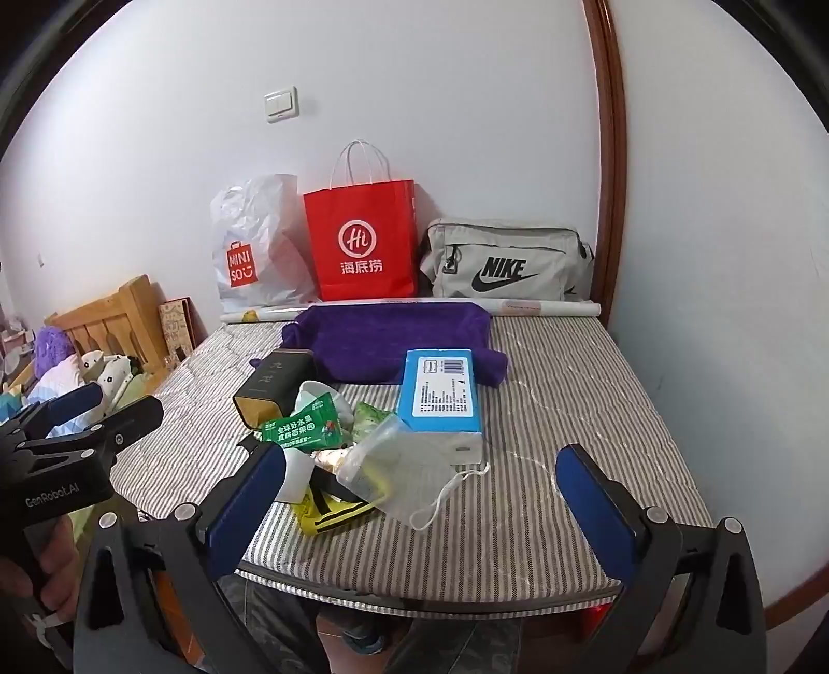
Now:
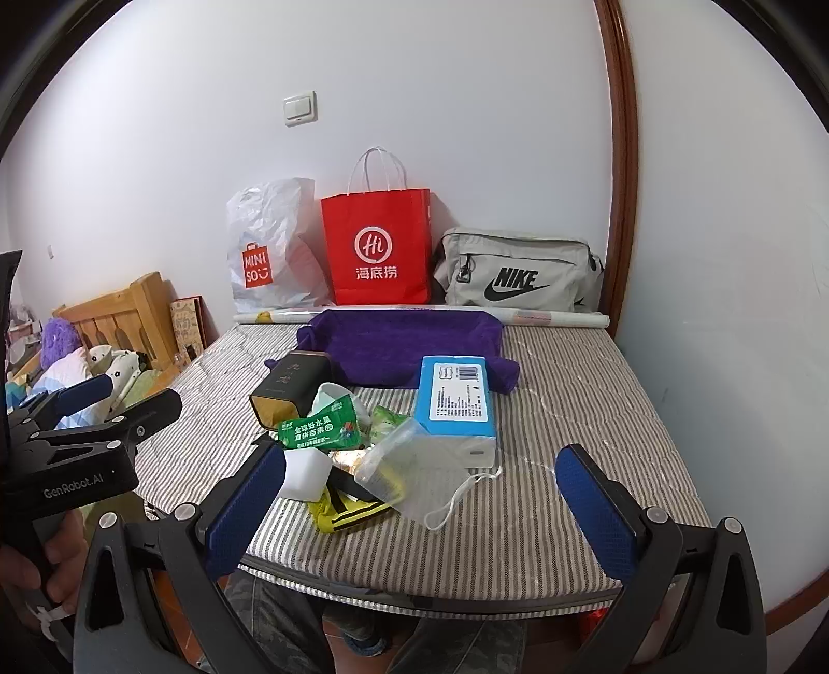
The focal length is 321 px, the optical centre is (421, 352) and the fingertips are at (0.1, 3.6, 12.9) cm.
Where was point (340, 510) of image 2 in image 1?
[323, 512]
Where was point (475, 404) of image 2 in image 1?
[460, 399]
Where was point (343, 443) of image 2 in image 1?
[325, 442]
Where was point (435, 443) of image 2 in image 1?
[419, 440]
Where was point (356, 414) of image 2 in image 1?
[337, 412]
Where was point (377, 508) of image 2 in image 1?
[362, 508]
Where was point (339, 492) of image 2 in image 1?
[323, 493]
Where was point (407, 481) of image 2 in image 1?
[392, 480]
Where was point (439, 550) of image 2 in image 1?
[425, 551]
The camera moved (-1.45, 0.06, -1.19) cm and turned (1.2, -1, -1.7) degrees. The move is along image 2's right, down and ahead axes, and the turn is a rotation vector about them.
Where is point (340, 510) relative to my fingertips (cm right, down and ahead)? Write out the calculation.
Same point in image 1: (323, 512)
Lens distortion: too large to triangulate
Depth ≈ 29.1 cm
Right of the camera ≈ -8.3 cm
Down from the camera ≈ 16.2 cm
From the fingertips = (right, down, depth) − fingertips = (-8.3, 16.2, 29.1) − (0.1, 3.6, 12.9) = (-8.4, 12.6, 16.2) cm
If I closed now, would that point be between the fingertips? no
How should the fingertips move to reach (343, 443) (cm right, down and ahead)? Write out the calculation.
Same point in image 1: (325, 442)
Lens distortion: too large to triangulate
Depth ≈ 33.0 cm
Right of the camera ≈ -8.4 cm
Down from the camera ≈ 9.8 cm
From the fingertips = (right, down, depth) − fingertips = (-8.4, 9.8, 33.0) − (0.1, 3.6, 12.9) = (-8.5, 6.2, 20.1) cm
If I closed now, would that point be between the fingertips? no
